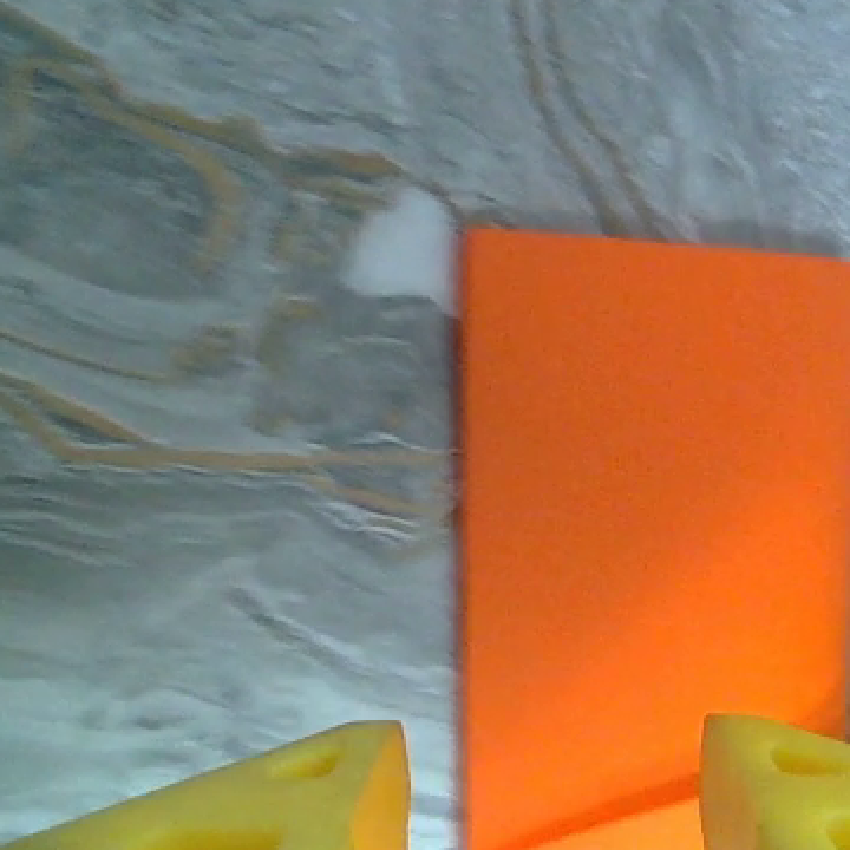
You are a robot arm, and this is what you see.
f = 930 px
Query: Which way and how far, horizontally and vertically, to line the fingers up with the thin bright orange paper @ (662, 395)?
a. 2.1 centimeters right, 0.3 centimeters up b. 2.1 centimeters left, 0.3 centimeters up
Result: a
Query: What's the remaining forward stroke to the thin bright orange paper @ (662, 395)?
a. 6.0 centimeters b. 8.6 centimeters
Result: b
